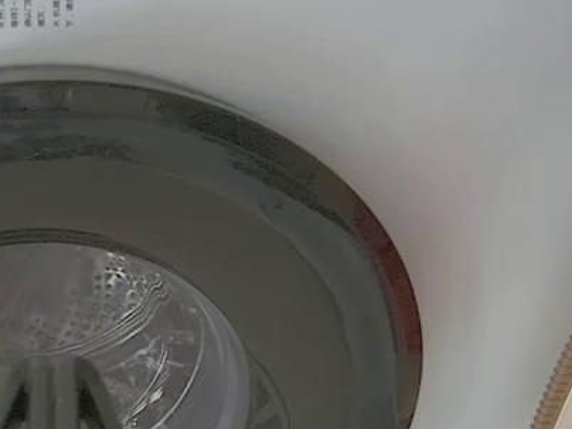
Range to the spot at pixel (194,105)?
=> Depth: 11.9 in.
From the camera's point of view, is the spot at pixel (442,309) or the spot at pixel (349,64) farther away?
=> The spot at pixel (442,309) is the farther one.
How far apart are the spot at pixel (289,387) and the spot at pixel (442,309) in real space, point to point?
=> ~4.1 in
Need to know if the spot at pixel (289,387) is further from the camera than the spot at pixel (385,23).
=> yes
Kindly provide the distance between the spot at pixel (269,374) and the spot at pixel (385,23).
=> Roughly 7.5 in.
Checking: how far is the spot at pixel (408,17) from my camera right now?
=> About 14.2 in from the camera.
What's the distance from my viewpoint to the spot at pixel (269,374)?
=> Its depth is about 15.9 in.
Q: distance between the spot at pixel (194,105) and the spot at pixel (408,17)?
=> That's roughly 4.6 in.
